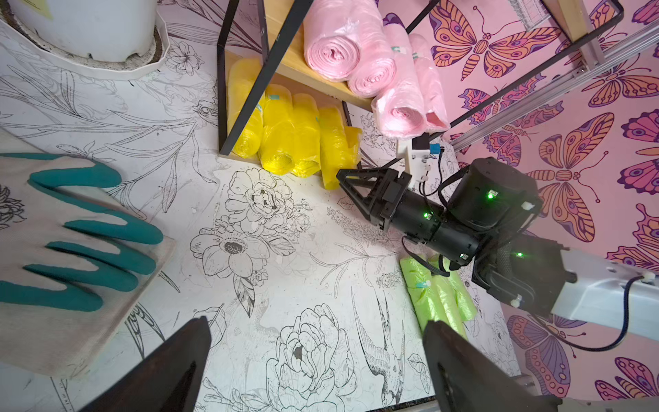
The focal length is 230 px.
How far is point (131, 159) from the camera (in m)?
0.27
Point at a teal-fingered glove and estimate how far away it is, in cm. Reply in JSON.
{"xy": [71, 232], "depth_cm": 19.6}
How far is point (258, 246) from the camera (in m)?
0.32
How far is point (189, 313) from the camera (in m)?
0.25
